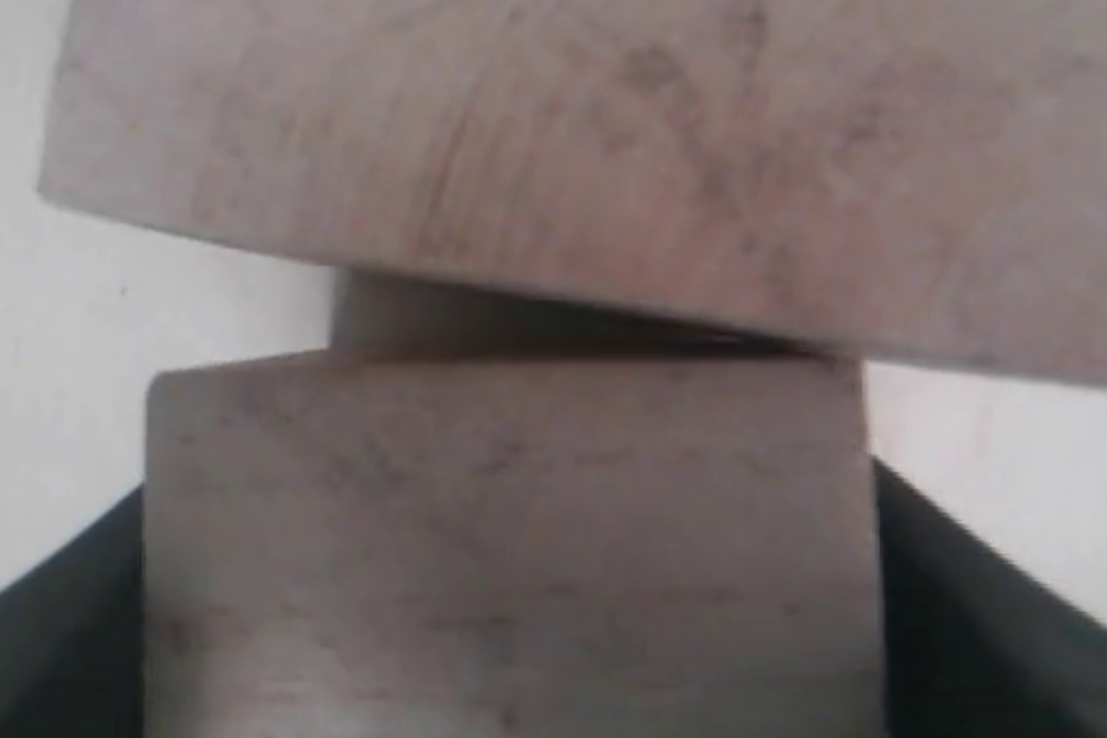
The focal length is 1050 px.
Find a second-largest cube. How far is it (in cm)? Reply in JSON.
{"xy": [507, 567], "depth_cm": 7.9}
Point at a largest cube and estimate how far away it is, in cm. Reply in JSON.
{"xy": [633, 33], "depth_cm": 7.1}
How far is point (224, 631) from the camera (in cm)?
8.1
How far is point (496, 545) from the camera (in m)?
0.08
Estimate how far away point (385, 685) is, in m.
0.08
